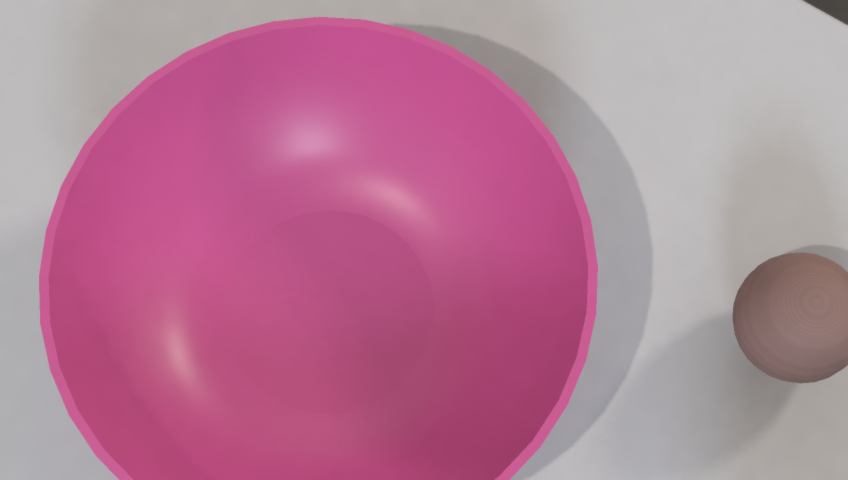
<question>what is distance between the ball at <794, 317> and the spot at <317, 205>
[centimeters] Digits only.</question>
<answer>16.5</answer>
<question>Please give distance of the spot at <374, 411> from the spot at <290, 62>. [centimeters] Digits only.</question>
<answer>11.9</answer>
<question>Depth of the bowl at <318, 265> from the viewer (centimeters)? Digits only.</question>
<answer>47.8</answer>
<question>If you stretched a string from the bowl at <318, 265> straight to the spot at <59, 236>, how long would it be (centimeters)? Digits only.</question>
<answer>9.0</answer>
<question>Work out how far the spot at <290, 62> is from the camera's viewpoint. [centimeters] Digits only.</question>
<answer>46.1</answer>
